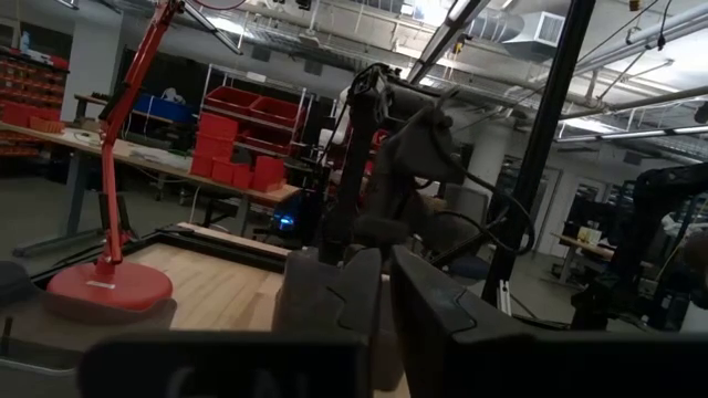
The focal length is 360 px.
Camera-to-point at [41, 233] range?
The distance between the camera and the point at [41, 233] comes out to 8.9 ft.

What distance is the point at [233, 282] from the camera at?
Seen from the camera, the point at [233, 282] lies at a depth of 2.2 ft.

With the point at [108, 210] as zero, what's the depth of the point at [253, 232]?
Compared with the point at [108, 210], the point at [253, 232] is farther from the lens by 7.4 ft.

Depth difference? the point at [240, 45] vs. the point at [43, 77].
The depth of the point at [240, 45] exceeds that of the point at [43, 77] by 3.0 ft.

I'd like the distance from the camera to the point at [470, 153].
The distance between the camera and the point at [470, 153] comes out to 16.4 ft.

